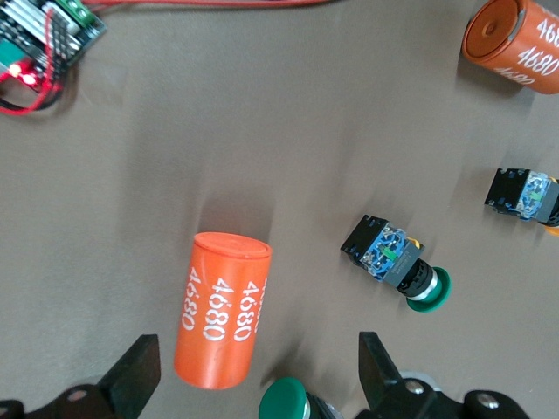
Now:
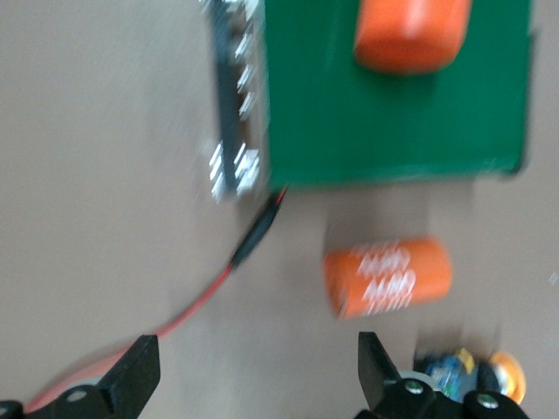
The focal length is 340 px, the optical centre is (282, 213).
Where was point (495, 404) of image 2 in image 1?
on the gripper
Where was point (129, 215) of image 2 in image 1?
out of view
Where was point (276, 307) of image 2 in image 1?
[412, 50]
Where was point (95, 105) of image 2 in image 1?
out of view
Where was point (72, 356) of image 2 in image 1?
out of view
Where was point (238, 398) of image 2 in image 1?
[340, 134]
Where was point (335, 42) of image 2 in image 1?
out of view
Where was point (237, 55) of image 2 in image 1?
out of view
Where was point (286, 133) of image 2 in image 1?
out of view
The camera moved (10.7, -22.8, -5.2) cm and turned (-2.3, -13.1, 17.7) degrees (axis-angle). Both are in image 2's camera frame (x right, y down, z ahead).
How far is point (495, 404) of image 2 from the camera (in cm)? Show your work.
In image 1: it moves with the camera, so can't triangulate
Depth by eye ≈ 9.3 cm
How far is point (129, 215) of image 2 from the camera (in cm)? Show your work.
In image 1: out of view, so can't triangulate
Depth by eye ≈ 23.8 cm
